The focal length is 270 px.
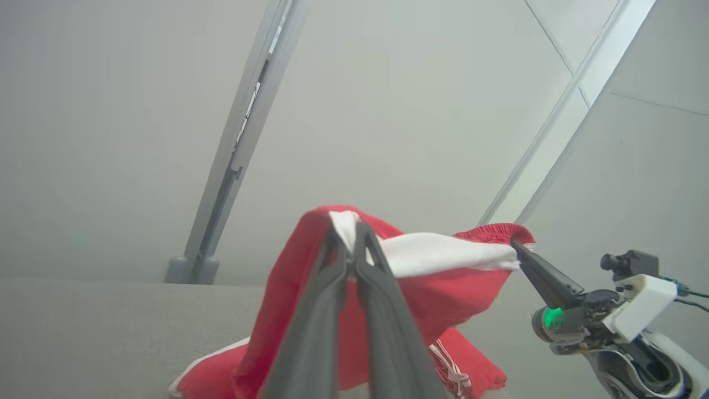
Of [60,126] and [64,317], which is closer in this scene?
[64,317]

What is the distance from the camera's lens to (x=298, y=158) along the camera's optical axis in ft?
2.219

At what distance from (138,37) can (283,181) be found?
386 millimetres

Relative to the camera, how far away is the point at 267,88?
56.9 centimetres

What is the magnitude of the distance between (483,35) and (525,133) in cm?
46.8

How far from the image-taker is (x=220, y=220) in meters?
0.660

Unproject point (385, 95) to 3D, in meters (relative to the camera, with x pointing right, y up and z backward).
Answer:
(0.083, 0.252, -0.696)

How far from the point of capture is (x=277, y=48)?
53.3 centimetres

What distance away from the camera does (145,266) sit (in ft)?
2.040

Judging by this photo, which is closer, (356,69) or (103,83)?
(103,83)

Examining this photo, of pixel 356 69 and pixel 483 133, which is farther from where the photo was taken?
pixel 483 133

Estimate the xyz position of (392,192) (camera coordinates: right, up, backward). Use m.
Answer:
(0.125, 0.008, -0.869)

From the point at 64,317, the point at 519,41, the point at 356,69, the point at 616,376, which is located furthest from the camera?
the point at 519,41

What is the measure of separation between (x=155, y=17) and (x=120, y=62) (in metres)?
0.094

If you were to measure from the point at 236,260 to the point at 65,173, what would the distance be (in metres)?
0.400

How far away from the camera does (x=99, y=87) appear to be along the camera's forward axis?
0.434 m

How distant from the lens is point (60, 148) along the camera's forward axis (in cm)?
44.4

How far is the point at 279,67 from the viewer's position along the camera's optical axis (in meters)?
0.557

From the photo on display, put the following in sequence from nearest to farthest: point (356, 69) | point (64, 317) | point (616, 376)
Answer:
1. point (616, 376)
2. point (64, 317)
3. point (356, 69)

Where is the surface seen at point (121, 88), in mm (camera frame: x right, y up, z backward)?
(-392, 180, -449)

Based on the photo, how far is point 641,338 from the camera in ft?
0.676

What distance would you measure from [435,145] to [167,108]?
2.290 feet

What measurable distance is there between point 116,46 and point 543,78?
45.46 inches
